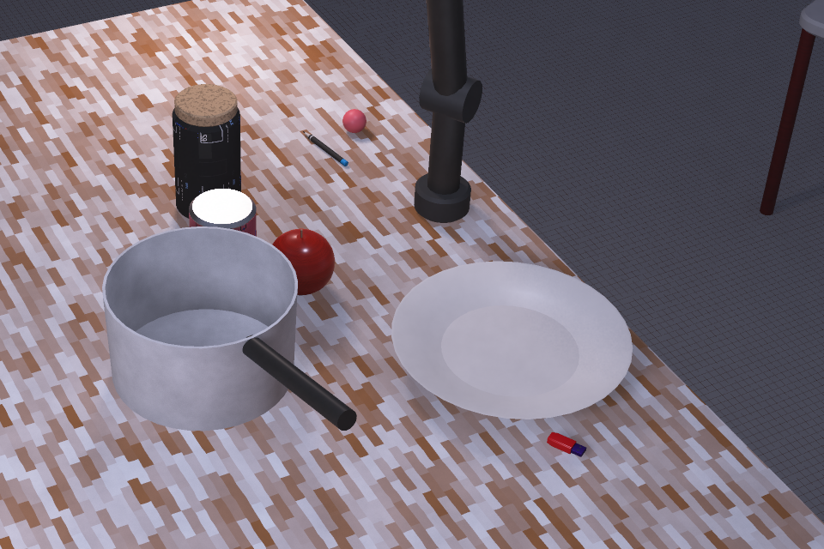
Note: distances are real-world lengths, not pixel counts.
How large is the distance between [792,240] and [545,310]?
5.148 ft

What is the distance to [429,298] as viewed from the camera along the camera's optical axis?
1.823m

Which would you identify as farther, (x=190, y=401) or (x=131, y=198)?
(x=131, y=198)

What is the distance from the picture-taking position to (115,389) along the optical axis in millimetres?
1703

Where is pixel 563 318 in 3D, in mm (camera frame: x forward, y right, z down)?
(1825, 171, 50)

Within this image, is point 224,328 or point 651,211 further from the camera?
point 651,211

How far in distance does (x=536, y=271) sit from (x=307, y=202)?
0.308m

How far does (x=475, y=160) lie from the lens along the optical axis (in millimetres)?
3434

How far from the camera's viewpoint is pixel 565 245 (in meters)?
3.217

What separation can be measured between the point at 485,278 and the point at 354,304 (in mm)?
155

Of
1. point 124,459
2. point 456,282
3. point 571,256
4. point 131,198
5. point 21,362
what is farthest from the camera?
point 571,256

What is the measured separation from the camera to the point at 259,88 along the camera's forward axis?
2180 mm

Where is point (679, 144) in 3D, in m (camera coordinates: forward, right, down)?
(3.527, 0.583, -0.284)

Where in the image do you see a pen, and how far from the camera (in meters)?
(327, 149), 2.063 meters

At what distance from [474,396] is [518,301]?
0.176 m

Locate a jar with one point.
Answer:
(205, 142)

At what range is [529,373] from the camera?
175.2cm

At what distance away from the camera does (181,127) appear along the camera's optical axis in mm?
1857

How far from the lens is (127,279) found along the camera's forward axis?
1720 millimetres
